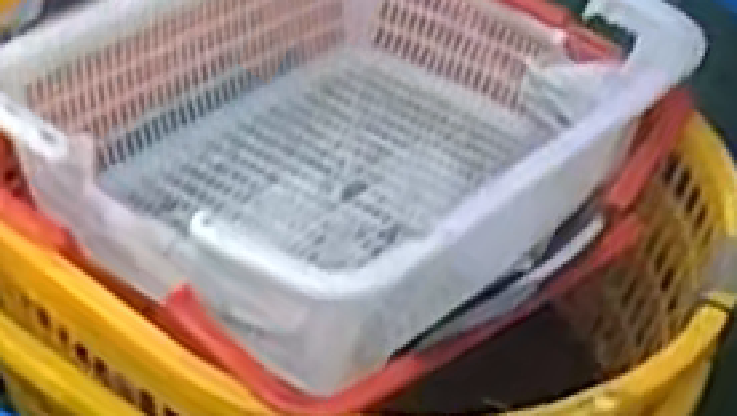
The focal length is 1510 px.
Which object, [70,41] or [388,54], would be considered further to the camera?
[388,54]

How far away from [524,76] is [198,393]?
39.3cm

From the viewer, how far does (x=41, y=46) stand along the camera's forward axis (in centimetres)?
101.4

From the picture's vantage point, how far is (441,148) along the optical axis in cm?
116.4

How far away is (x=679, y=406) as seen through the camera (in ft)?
3.311

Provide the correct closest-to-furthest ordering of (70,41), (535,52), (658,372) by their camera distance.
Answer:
1. (658,372)
2. (70,41)
3. (535,52)

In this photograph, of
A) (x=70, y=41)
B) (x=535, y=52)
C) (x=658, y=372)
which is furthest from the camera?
(x=535, y=52)

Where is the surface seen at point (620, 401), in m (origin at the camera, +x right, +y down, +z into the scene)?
(0.153, 0.117, 0.916)

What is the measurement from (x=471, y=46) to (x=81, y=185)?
0.402 metres

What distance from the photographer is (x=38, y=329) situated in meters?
1.024

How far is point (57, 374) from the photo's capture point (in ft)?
3.333

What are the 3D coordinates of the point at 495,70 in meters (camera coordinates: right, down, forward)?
(0.100, -0.109, 1.197)

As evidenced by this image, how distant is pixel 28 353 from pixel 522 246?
1.165ft

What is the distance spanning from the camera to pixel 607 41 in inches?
45.23

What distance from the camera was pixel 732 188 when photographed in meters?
1.026

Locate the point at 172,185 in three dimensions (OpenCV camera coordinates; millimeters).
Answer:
(-143, -17, 1100)

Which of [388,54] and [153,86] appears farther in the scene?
[388,54]

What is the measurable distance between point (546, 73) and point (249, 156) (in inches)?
9.34

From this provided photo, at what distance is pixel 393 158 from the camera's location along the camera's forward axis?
3.766 ft

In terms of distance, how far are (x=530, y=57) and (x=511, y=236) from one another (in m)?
0.161

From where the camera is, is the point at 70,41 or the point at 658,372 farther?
the point at 70,41

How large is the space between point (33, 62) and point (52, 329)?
179 mm

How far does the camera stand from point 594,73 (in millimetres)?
1151
